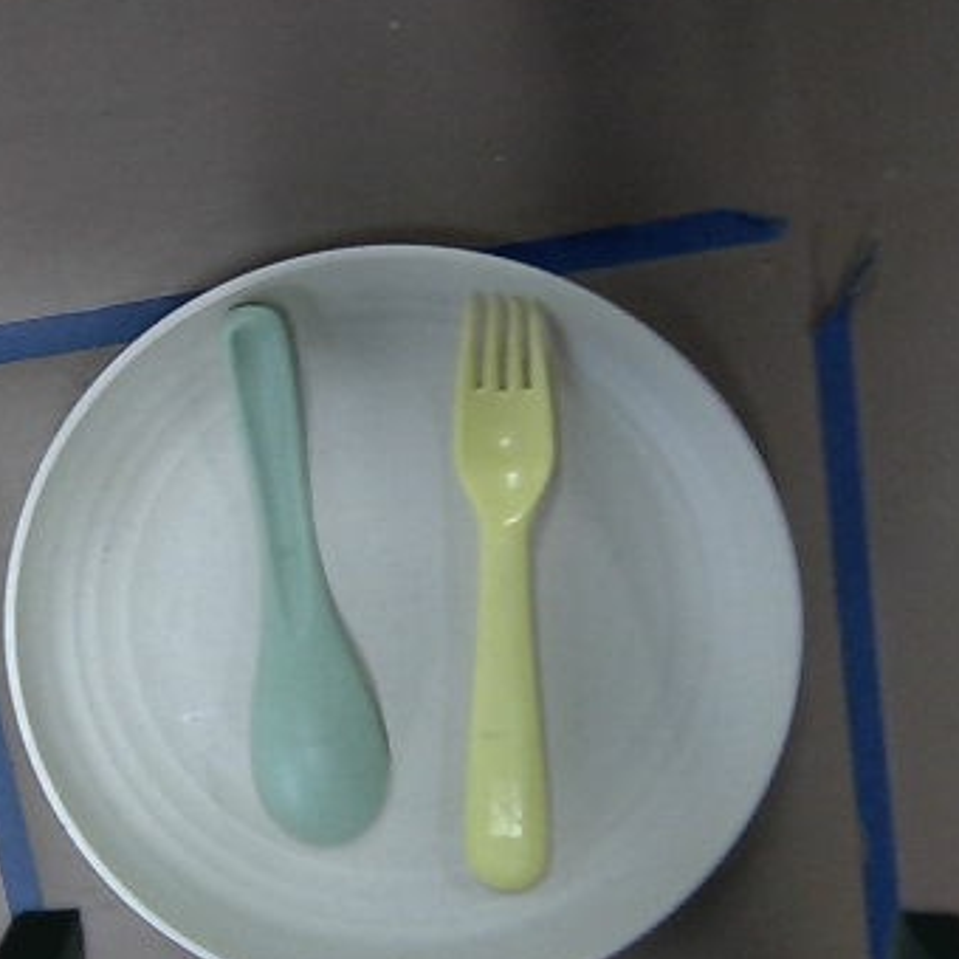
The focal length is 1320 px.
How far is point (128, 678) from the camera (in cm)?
35.6
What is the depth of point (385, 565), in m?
0.36
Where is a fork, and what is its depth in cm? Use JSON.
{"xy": [506, 610], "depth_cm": 34.6}
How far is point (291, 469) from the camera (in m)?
0.35
